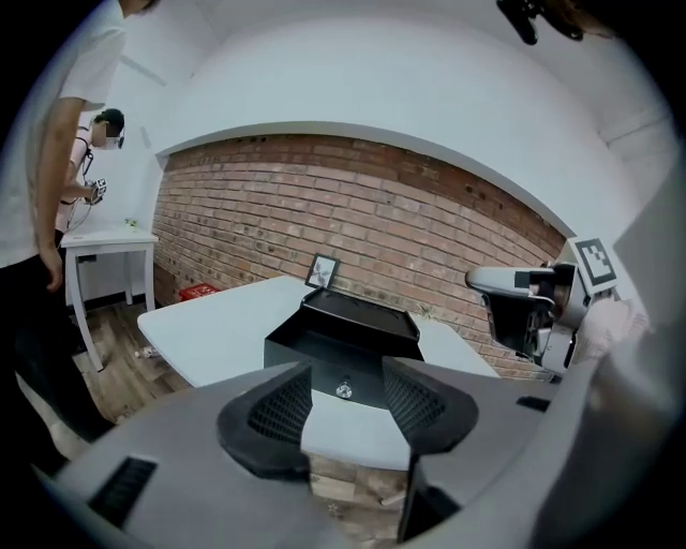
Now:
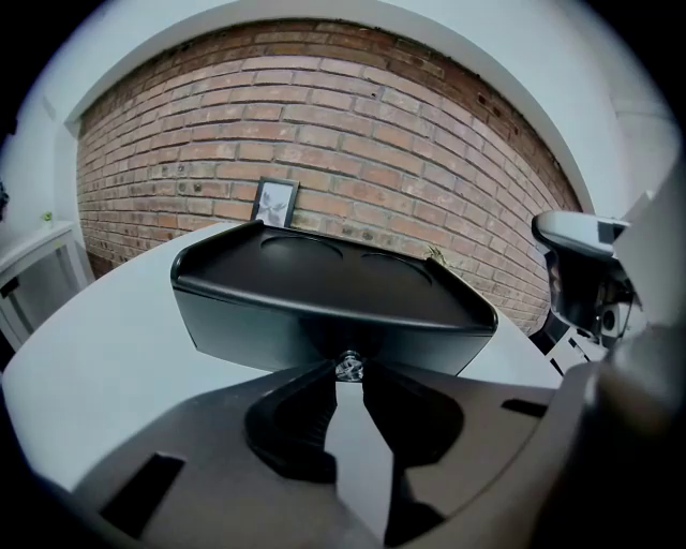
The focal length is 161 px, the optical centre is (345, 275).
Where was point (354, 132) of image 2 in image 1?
[375, 229]
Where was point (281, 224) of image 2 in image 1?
[325, 284]
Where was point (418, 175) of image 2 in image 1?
[418, 256]
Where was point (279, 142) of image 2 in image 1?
[329, 232]
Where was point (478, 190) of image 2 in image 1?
[466, 261]
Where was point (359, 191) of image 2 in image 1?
[377, 267]
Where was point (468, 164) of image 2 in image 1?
[457, 244]
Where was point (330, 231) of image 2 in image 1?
[356, 291]
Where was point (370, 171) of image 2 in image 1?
[384, 254]
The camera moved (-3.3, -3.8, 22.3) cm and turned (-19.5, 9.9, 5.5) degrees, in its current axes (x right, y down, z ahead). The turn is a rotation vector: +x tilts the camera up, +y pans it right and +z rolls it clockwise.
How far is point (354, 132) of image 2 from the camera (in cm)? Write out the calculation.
In image 1: (375, 229)
Lens distortion: too large to triangulate
Estimated depth: about 34.0 cm
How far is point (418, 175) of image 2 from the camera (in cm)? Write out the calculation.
In image 1: (418, 256)
Lens distortion: too large to triangulate
Estimated depth: about 39.5 cm
